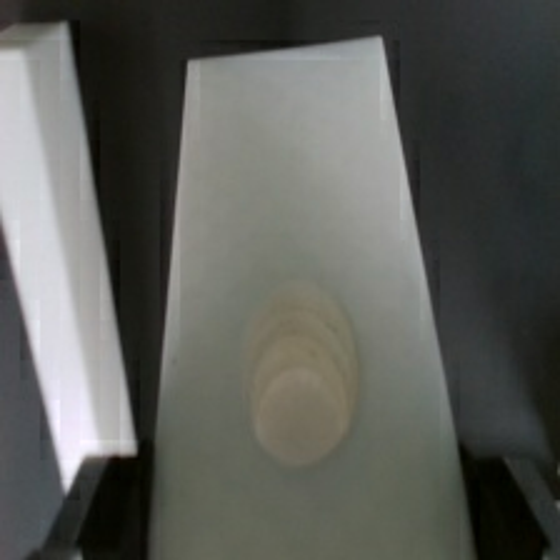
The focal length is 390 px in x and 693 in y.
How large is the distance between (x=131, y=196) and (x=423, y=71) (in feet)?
0.42

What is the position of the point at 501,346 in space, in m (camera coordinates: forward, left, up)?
(0.195, -0.107, -0.020)

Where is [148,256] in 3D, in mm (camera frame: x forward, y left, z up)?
(184, 63, 5)

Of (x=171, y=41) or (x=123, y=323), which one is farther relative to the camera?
(x=123, y=323)

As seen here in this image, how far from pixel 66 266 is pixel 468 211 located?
0.17 m

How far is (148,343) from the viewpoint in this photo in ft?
0.65

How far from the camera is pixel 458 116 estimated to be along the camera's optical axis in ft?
0.53

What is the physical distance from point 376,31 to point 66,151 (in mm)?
125

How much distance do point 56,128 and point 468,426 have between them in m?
0.21

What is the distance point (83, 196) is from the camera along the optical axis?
0.549 ft

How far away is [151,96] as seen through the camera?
0.16m

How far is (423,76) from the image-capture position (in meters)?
0.16

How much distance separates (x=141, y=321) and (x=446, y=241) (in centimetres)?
14.6

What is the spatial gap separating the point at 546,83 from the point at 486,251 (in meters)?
0.04

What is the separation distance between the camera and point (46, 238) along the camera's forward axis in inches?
6.08

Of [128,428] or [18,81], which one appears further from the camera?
[128,428]

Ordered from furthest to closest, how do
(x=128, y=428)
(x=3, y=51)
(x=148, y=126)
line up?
1. (x=128, y=428)
2. (x=148, y=126)
3. (x=3, y=51)

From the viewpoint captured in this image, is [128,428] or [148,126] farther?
[128,428]

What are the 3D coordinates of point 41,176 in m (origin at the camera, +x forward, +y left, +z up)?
(0.147, 0.090, 0.021)

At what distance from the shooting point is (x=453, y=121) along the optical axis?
0.16m

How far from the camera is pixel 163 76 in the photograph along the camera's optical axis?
0.16m

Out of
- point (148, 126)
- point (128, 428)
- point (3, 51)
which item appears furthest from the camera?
point (128, 428)

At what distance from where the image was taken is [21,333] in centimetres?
19.9
